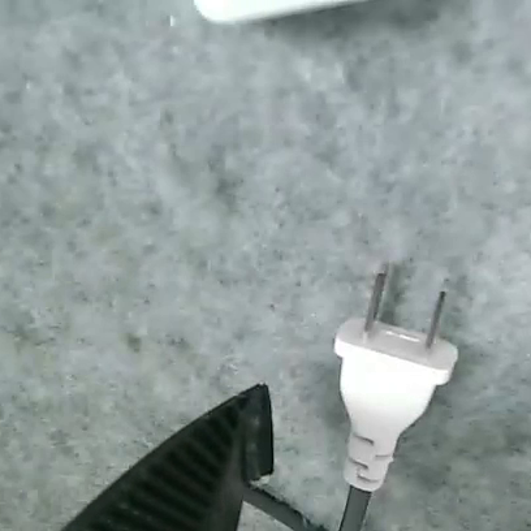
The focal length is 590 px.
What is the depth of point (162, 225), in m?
0.13
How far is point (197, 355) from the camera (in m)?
0.14
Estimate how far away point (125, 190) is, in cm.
12.6
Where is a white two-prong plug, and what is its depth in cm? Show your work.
Position in the image: (393, 367)
Endpoints: (335, 347), (426, 407)
Apparent span = √((426 − 335)² + (407 − 347)²) = 109 px
Physical span ≈ 2.3 cm
Depth = focal length × physical span / apparent span = 590 × 2.3 / 109 = 12.4 cm
